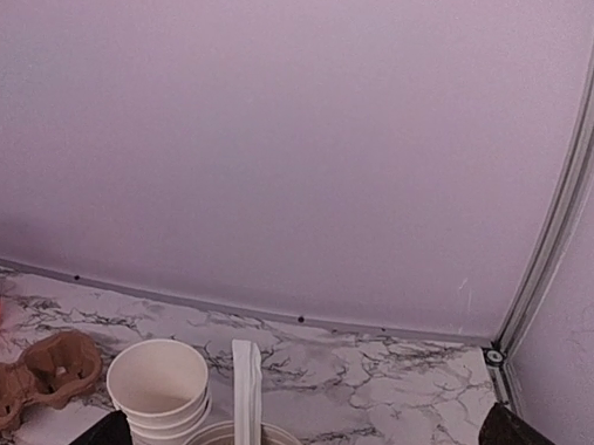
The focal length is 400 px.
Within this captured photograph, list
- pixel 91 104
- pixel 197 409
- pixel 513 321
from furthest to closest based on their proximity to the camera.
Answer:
1. pixel 513 321
2. pixel 91 104
3. pixel 197 409

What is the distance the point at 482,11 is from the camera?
0.408m

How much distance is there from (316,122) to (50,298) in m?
0.507

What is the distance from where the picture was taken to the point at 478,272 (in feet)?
1.830

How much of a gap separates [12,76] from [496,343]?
36.06 inches

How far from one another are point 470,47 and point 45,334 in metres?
0.700

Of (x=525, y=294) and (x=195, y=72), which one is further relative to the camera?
(x=525, y=294)

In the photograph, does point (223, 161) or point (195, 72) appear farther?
point (223, 161)

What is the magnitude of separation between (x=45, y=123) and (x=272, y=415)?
0.547 m

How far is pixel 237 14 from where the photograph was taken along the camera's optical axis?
0.453m

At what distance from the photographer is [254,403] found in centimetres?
26.5

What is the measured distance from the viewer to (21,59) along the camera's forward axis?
50.3 cm

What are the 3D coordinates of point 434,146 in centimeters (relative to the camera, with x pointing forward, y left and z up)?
(49.1, -17.5, 9.7)

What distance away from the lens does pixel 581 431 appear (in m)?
0.355

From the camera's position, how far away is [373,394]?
48.2 cm

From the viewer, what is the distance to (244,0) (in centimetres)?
44.4

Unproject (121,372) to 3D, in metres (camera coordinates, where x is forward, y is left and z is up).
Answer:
(0.311, 0.153, -0.129)

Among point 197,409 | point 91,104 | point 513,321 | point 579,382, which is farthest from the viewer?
point 513,321

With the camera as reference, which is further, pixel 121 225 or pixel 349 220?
pixel 121 225

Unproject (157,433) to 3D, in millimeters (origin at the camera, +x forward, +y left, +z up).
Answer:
(285, 115, -171)

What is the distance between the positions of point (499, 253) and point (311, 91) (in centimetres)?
35.2

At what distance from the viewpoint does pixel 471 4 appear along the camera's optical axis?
40.7 cm

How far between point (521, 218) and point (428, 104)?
0.700 ft
